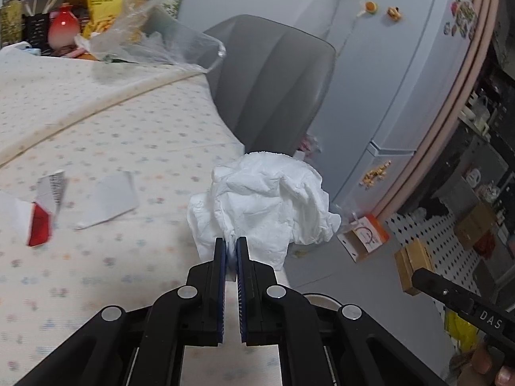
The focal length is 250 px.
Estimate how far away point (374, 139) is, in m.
0.860
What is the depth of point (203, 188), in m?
0.254
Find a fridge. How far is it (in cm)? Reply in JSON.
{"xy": [395, 73], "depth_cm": 70.4}
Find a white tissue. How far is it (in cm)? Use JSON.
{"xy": [269, 198], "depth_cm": 11.5}
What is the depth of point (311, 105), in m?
0.528
